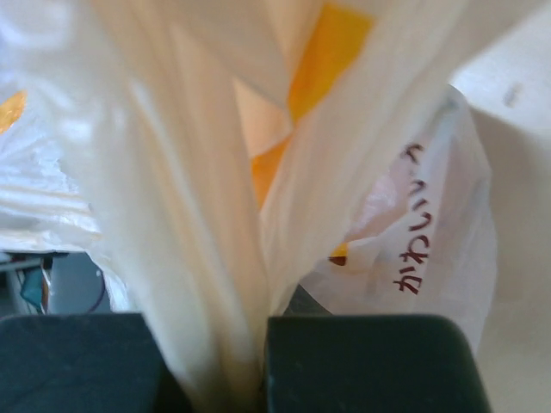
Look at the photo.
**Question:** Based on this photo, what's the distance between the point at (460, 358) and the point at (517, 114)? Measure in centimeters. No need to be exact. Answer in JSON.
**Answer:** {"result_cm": 18}

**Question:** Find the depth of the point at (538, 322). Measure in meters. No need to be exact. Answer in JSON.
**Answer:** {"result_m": 0.17}

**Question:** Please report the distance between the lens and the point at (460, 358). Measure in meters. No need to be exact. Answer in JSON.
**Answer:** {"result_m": 0.03}

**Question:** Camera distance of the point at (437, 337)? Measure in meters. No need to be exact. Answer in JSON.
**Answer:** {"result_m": 0.03}

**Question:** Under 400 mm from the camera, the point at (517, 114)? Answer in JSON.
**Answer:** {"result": true}

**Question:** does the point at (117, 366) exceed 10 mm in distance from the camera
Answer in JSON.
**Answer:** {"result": true}

